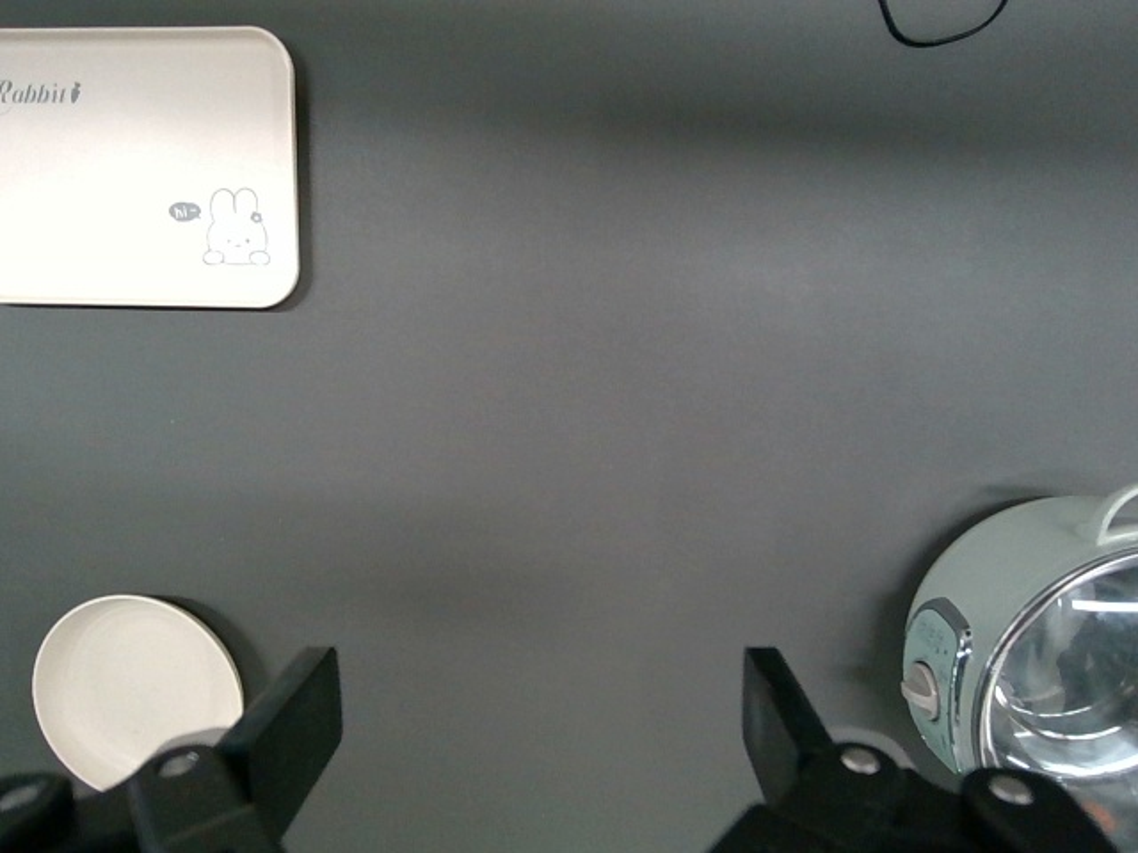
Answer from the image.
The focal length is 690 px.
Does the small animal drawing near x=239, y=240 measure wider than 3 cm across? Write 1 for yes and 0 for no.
1
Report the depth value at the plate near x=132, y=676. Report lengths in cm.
The plate near x=132, y=676 appears at a camera distance of 63.4 cm.
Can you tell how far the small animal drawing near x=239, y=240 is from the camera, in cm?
In this image, the depth of the small animal drawing near x=239, y=240 is roughly 57.3 cm.
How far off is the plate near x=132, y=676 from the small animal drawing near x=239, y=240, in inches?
The segment joining the small animal drawing near x=239, y=240 and the plate near x=132, y=676 has a length of 16.3 in.
